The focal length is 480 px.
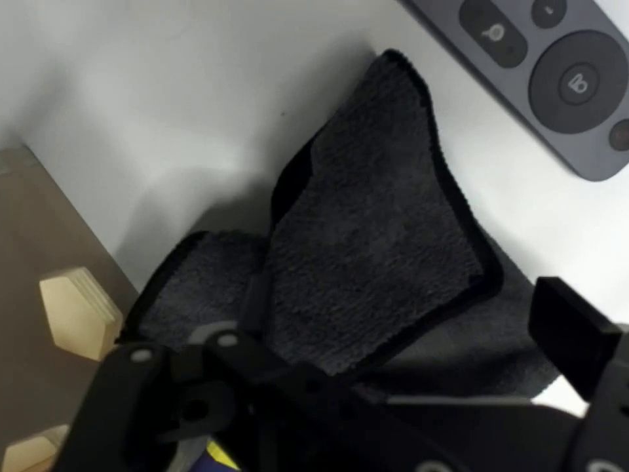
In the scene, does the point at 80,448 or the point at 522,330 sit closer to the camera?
the point at 80,448

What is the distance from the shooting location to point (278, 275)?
17.6 centimetres

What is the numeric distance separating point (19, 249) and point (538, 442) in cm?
17.2

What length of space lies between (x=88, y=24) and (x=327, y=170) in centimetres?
11.2

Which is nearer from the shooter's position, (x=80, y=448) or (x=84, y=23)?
(x=80, y=448)

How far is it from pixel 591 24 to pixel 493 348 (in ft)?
0.437

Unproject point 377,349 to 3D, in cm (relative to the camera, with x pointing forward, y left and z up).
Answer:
(18.1, -2.4, -4.3)

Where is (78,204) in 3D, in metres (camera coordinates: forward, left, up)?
(0.214, 0.106, 0.014)

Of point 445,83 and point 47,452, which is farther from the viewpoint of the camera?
point 445,83

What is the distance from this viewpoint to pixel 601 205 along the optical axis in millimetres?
221

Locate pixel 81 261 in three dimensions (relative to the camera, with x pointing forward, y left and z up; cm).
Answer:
(20.2, 9.8, -1.1)

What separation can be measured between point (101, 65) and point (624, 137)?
21.9 centimetres

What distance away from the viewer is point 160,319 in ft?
0.618

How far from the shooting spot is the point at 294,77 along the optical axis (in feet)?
0.651

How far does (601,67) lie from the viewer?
19.5 centimetres

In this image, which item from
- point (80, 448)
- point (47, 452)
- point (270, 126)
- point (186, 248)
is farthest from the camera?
point (270, 126)

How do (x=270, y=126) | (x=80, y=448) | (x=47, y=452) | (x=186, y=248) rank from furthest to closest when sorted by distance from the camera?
(x=270, y=126) > (x=186, y=248) > (x=47, y=452) > (x=80, y=448)

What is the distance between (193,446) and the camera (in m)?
0.205

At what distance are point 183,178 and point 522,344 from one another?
159mm

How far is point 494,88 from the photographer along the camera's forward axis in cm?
20.1

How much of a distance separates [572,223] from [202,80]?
17.7 cm

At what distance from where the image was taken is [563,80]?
196 millimetres

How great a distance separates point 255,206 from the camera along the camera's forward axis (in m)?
0.218
